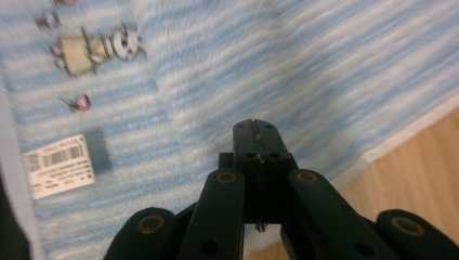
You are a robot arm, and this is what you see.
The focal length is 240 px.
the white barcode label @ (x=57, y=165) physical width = 0.034 metres
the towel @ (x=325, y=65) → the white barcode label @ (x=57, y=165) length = 0.166 metres
